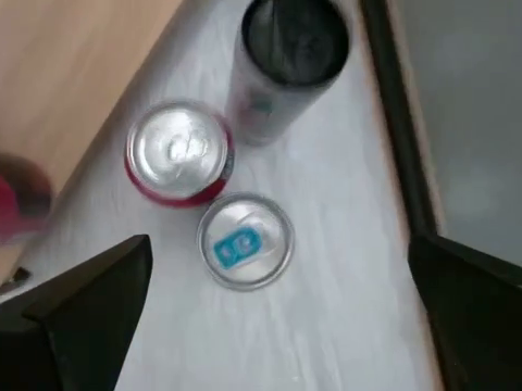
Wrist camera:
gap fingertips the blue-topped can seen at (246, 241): 7.8 cm
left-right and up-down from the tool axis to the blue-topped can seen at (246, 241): 1.0 cm to the left / 3.2 cm down
